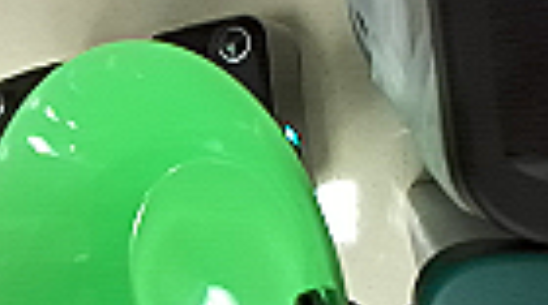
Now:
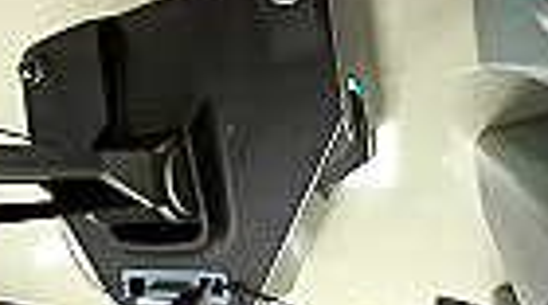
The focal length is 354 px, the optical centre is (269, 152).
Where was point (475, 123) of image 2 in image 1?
[404, 177]
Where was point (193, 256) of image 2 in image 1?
hidden
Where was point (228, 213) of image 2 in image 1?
hidden
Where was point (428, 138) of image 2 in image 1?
[365, 189]
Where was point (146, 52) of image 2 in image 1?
hidden
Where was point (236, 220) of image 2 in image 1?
hidden
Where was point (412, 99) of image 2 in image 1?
[352, 153]
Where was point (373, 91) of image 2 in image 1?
[318, 145]
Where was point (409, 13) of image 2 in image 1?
[348, 79]
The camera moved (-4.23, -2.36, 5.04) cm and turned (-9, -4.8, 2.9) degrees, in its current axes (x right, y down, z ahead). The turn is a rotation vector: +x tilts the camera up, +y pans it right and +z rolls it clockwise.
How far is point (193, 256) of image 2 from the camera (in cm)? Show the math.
In image 1: hidden, so can't triangulate
Estimated depth ~ 56.1 cm
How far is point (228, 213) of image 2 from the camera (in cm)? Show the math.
In image 1: hidden, so can't triangulate
Estimated depth ~ 53.2 cm
